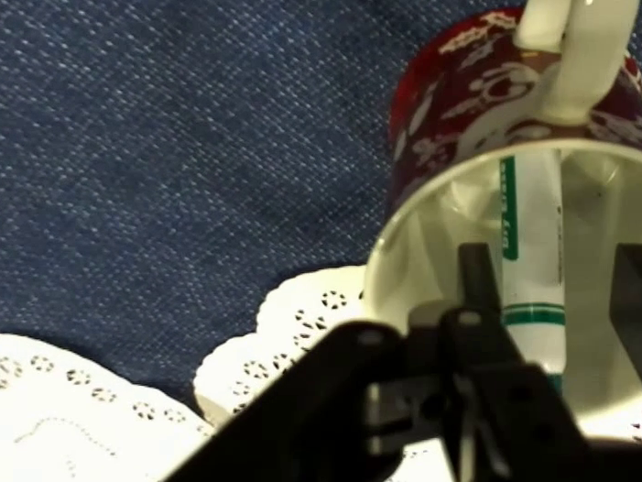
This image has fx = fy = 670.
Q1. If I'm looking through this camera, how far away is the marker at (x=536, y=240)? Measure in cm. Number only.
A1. 16.8

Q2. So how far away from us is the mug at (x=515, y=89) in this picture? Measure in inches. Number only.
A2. 6.1

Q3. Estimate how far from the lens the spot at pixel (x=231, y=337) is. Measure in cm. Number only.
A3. 30.8

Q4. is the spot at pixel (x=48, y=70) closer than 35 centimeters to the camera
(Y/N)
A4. Y

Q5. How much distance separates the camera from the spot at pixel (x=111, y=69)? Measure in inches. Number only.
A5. 9.4

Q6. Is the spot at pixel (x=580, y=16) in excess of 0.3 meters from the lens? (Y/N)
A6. N

